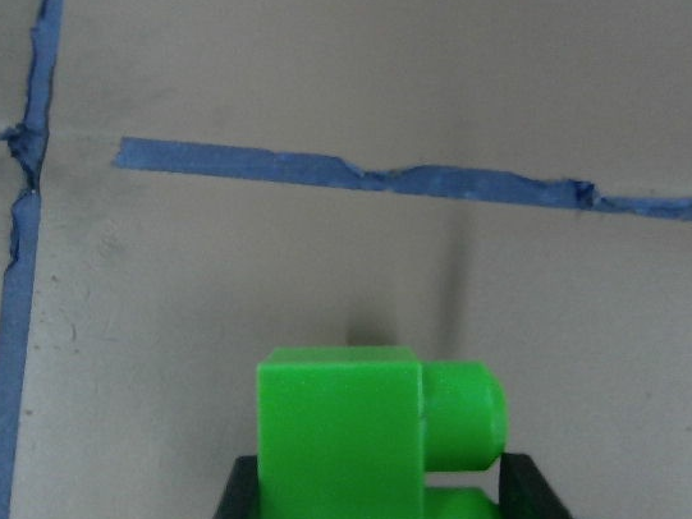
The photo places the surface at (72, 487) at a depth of 19.2 cm.
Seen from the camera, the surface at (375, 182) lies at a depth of 19.1 cm.
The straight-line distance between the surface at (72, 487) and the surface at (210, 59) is 14.8 cm.
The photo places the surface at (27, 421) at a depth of 19.3 cm.
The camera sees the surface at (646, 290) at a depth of 18.8 cm.
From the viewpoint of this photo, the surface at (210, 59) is 19.3 cm away.
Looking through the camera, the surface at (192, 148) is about 19.3 cm away.
